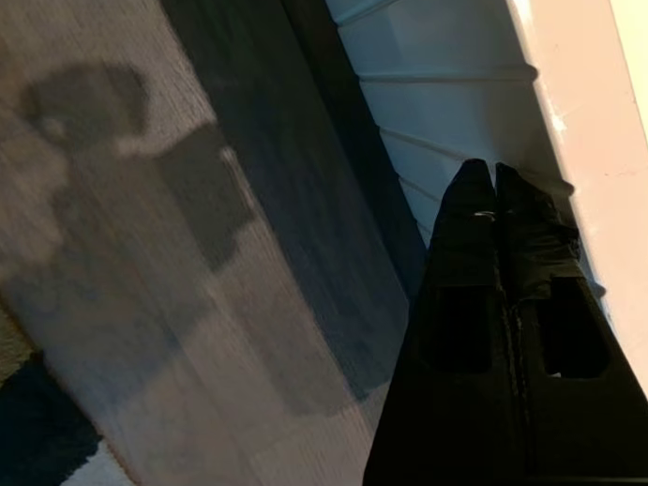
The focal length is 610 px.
**Question:** Find the depth of the spot at pixel <7, 29>. (in inches)
**Answer:** 17.7 in

**Question:** For this image, determine the depth of the spot at pixel <377, 284>. (in inches)
**Answer:** 20.9 in

**Question:** Please tell me the depth of the spot at pixel <243, 176> as seen from the camera. (in inches)
**Answer:** 19.4 in

**Question:** Is the spot at pixel <240, 387> at less than 9 in from the camera? Answer yes or no.
**Answer:** no

**Question:** What distance is the spot at pixel <255, 372> from the camera at? (in inches)
**Answer:** 21.2 in

**Question:** Next, the distance between the spot at pixel <243, 176> and the spot at pixel <240, 387>. (in inches)
**Answer:** 7.2 in

**Question:** How far does the spot at pixel <64, 217> lie from the point of view of this shot? (in inches)
**Answer:** 19.1 in

**Question:** Estimate how far from the lens the spot at pixel <393, 335> is. (in inches)
**Answer:** 21.5 in

